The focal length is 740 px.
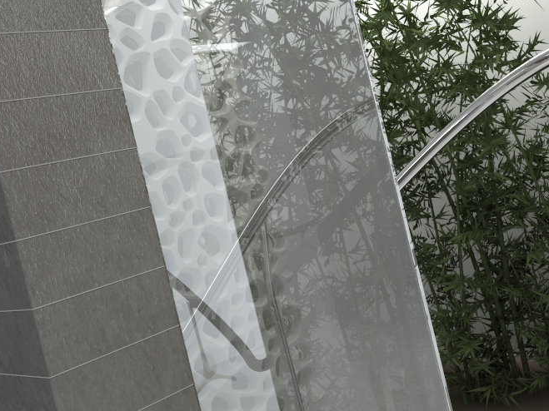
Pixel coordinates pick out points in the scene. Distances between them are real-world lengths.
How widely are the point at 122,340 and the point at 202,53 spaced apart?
0.70m

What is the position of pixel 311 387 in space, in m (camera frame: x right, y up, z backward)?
(0.09, -0.46, -1.89)

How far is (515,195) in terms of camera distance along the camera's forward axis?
4.43 meters

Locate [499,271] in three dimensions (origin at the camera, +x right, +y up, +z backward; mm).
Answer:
(1489, -438, -4880)

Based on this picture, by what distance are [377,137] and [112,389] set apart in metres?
1.10

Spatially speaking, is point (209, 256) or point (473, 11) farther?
point (473, 11)

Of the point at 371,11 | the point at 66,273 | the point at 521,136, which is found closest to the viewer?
the point at 66,273

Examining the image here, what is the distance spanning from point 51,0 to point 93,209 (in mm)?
441

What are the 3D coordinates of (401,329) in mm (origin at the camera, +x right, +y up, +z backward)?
(371, -361, -2162)

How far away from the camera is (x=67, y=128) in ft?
4.96

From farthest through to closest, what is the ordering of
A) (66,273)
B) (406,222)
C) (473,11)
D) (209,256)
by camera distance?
(473,11) > (406,222) > (209,256) > (66,273)

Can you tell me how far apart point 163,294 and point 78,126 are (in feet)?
1.33

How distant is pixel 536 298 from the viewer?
179 inches

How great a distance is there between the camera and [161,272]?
1623mm

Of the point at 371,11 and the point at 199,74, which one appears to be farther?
the point at 371,11

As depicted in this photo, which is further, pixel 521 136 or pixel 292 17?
pixel 521 136

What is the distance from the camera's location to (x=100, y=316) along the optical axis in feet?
4.96

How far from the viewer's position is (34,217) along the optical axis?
144 cm

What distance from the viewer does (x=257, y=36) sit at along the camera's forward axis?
191cm

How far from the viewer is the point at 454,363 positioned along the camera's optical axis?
16.0 ft

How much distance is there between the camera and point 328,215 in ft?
6.60

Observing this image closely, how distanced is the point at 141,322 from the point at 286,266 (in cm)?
44

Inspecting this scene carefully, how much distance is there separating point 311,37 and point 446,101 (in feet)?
7.91
